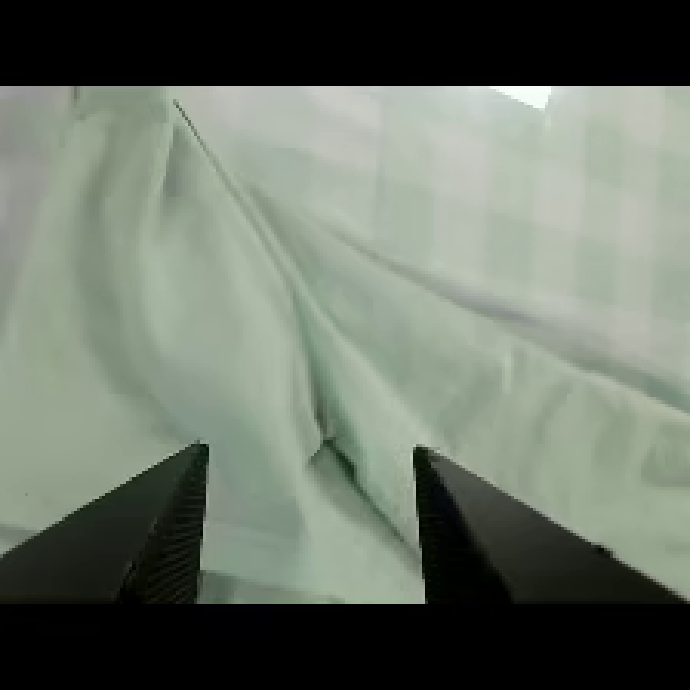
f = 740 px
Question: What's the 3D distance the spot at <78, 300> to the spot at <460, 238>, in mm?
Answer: 212mm

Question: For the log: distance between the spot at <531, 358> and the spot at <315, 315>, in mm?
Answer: 152mm

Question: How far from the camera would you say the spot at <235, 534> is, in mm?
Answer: 345mm

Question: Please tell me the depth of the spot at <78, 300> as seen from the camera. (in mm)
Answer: 307mm

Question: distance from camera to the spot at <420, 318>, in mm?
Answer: 400mm

